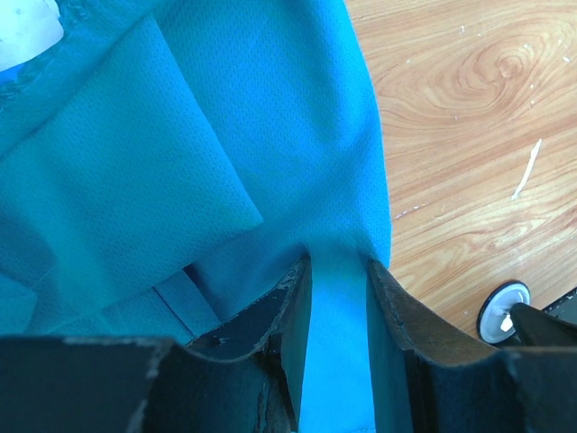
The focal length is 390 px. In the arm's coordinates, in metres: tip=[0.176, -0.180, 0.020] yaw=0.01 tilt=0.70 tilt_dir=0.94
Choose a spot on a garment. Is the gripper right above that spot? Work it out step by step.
Garment: at (171, 151)
Spot straight below the gripper: (337, 264)
Error right in the picture ≈ -0.054 m
Error up in the picture ≈ 0.049 m
Picture right, in the arm's axes = (cos(yaw), sin(yaw)) = (cos(0.01), sin(0.01)) = (1.000, 0.010)
Picture up, in the arm's axes = (-sin(yaw), cos(yaw)) = (-0.010, 1.000)
Move = error right × picture right + error up × picture up = -0.054 × (1.000, 0.010) + 0.049 × (-0.010, 1.000) = (-0.054, 0.048) m
New position = tip + move = (0.176, -0.180) + (-0.054, 0.048) = (0.122, -0.132) m
Length of the move = √((-0.054)² + 0.048²) = 0.072 m
Lined up (within 0.02 m)? 0.072 ≥ 0.02, so no
